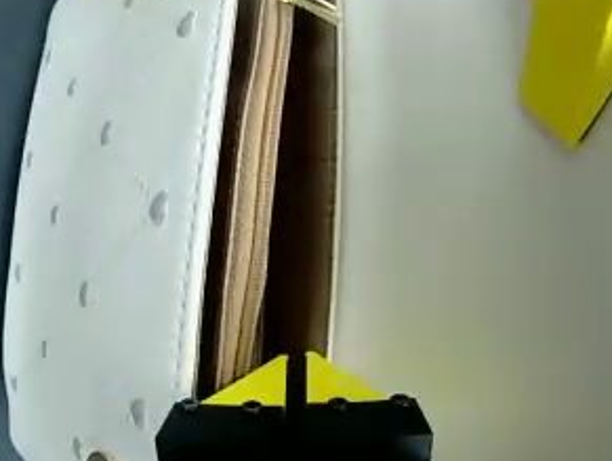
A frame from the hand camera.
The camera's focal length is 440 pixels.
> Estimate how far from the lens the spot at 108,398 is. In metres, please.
0.10 metres.
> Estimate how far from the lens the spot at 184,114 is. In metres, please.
0.10 metres.
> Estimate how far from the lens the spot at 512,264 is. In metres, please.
0.10 metres.
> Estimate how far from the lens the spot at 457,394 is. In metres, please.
0.11 metres.
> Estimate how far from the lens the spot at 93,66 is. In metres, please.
0.13 metres.
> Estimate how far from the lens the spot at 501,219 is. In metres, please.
0.10 metres.
